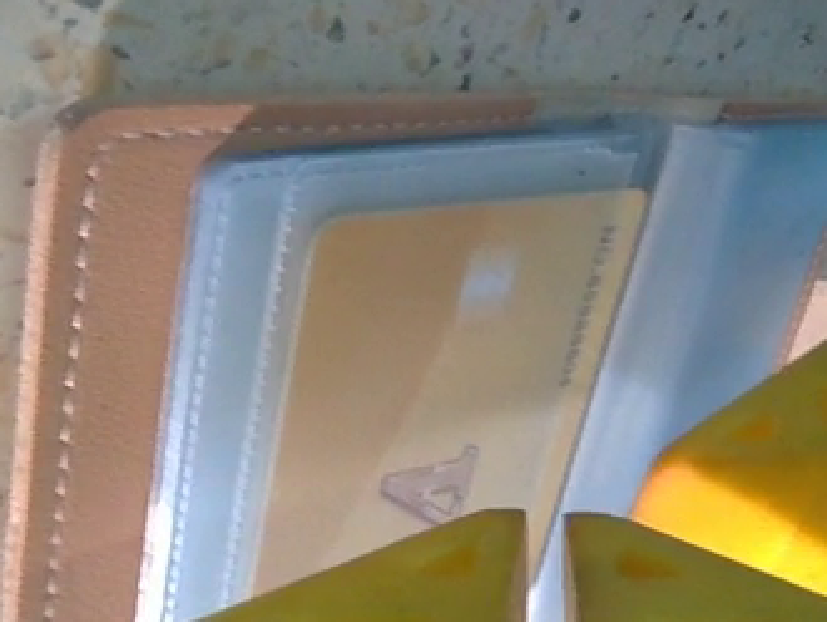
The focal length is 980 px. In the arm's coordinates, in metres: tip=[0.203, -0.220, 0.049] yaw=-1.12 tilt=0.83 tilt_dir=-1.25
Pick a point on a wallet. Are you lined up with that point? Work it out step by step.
Wallet: pixel (334, 324)
Spot straight below the gripper: (350, 410)
Gap right in the image: about -0.001 m
Gap up in the image: about 0.013 m
Image right, in the arm's axes = (cos(yaw), sin(yaw)) = (cos(-1.12), sin(-1.12)) = (0.436, -0.900)
Image up, in the arm's axes = (-sin(yaw), cos(yaw)) = (0.900, 0.436)
Move = gap right * image right + gap up * image up = -0.001 * (0.436, -0.900) + 0.013 * (0.900, 0.436) = (0.011, 0.007) m
New position = tip + move = (0.203, -0.220) + (0.011, 0.007) = (0.214, -0.213) m
Distance to move = sqrt(0.011^2 + 0.007^2) = 0.013 m
Lined up (within 0.02 m)? 0.013 < 0.02, so yes
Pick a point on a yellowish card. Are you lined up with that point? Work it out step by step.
Yellowish card: pixel (457, 319)
Spot straight below the gripper: (350, 410)
Gap right in the image: about 0.015 m
Gap up in the image: about 0.004 m
Image right, in the arm's axes = (cos(yaw), sin(yaw)) = (cos(-1.12), sin(-1.12)) = (0.436, -0.900)
Image up, in the arm's axes = (-sin(yaw), cos(yaw)) = (0.900, 0.436)
Move = gap right * image right + gap up * image up = 0.015 * (0.436, -0.900) + 0.004 * (0.900, 0.436) = (0.010, -0.012) m
New position = tip + move = (0.203, -0.220) + (0.010, -0.012) = (0.213, -0.232) m
Distance to move = sqrt(0.010^2 + (-0.012)^2) = 0.016 m
Lined up (within 0.02 m)? 0.016 < 0.02, so yes
